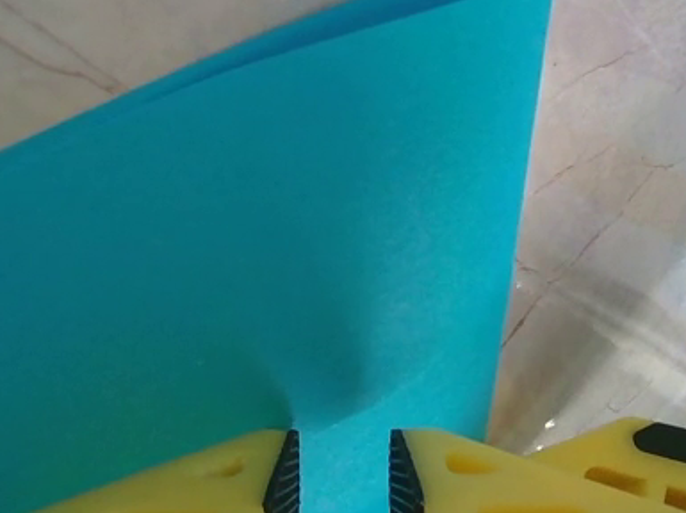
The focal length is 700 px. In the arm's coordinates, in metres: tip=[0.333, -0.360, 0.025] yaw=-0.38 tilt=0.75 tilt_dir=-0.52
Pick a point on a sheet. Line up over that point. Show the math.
Sheet: at (223, 252)
Spot straight below the gripper: (323, 446)
Offset right in the image ≈ -0.014 m
Offset up in the image ≈ 0.040 m
Image right, in the arm's axes = (cos(yaw), sin(yaw)) = (cos(-0.38), sin(-0.38)) = (0.929, -0.371)
Image up, in the arm's axes = (-sin(yaw), cos(yaw)) = (0.371, 0.929)
Move = offset right × image right + offset up × image up = -0.014 × (0.929, -0.371) + 0.040 × (0.371, 0.929) = (0.002, 0.042) m
New position = tip + move = (0.333, -0.360) + (0.002, 0.042) = (0.335, -0.318) m
Length of the move = √(0.002² + 0.042²) = 0.042 m
Lined up to begin with (within 0.02 m)? 0.042 ≥ 0.02, so no
